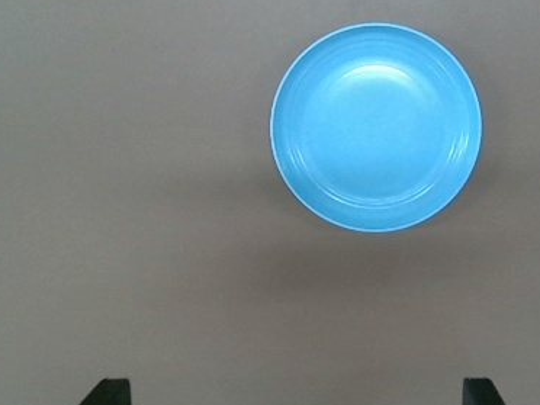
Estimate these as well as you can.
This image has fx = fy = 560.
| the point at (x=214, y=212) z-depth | 58.8 centimeters |
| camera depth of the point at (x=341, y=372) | 61.3 centimeters |
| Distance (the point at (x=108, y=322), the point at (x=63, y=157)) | 18.5 centimeters |
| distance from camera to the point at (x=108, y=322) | 64.0 centimeters |
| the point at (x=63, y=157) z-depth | 59.8 centimeters |
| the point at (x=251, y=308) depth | 60.9 centimeters |
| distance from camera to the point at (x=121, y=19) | 55.1 centimeters |
